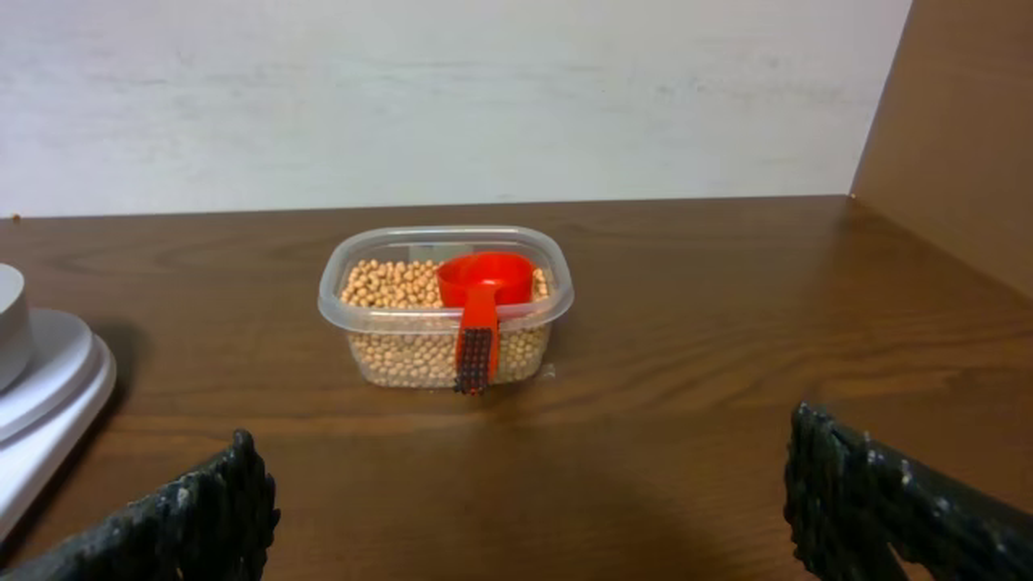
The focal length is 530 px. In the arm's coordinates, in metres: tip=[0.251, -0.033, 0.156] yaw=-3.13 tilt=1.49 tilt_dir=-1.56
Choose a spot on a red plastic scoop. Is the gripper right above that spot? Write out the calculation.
Red plastic scoop: at (475, 291)
Spot straight below the gripper: below the picture
Offset right in the picture: about -0.020 m
Offset up in the picture: about 0.215 m
Picture right, in the arm's axes = (cos(yaw), sin(yaw)) = (cos(-3.13), sin(-3.13)) = (-1.000, -0.012)
Picture up, in the arm's axes = (-sin(yaw), cos(yaw)) = (0.012, -1.000)
Move = offset right * picture right + offset up * picture up = -0.020 * (-1.000, -0.012) + 0.215 * (0.012, -1.000) = (0.023, -0.215) m
Goal = tip + move = (0.251, -0.033) + (0.023, -0.215) = (0.274, -0.248) m
Distance to move = sqrt(0.023^2 + (-0.215)^2) = 0.216 m
Lined up (within 0.02 m)? 0.216 >= 0.02, so no
